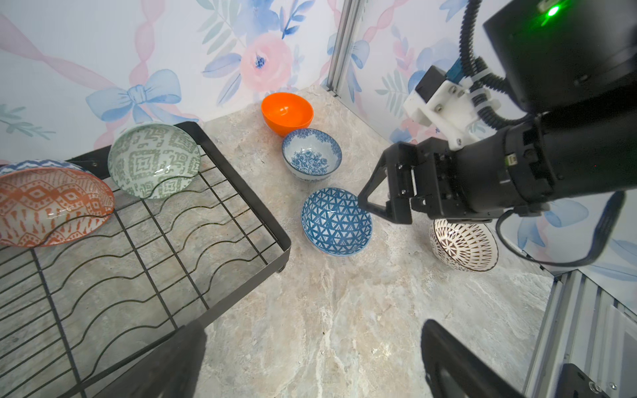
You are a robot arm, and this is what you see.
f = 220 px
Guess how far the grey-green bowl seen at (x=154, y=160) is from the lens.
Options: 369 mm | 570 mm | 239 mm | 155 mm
369 mm
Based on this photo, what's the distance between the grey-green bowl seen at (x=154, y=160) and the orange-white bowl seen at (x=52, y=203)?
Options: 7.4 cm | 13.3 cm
13.3 cm
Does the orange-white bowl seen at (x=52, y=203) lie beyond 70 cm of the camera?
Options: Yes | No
No
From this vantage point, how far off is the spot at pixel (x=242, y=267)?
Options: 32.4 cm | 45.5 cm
32.4 cm
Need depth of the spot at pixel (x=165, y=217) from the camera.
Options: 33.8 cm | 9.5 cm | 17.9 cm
33.8 cm
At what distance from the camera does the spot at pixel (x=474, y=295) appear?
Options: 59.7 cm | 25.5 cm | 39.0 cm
39.0 cm
